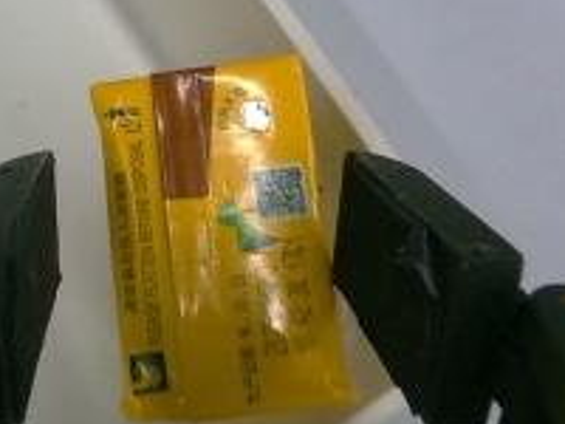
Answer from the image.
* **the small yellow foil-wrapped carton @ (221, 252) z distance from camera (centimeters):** 12
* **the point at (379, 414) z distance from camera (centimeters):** 14
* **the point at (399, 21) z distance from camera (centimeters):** 24
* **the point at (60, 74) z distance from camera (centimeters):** 21
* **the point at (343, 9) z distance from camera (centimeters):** 23
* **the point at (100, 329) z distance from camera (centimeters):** 20
